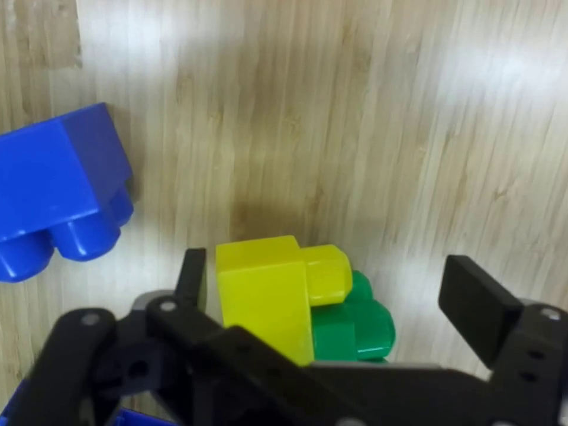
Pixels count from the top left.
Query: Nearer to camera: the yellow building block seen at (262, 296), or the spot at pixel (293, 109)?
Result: the yellow building block seen at (262, 296)
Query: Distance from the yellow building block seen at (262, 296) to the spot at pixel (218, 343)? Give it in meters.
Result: 0.074 m
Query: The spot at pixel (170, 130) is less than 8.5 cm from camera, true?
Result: no
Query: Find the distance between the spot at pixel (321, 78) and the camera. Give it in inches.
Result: 8.3 in
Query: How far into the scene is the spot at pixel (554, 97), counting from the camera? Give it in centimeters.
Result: 22.8 cm
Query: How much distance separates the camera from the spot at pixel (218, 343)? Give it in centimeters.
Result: 9.2 cm
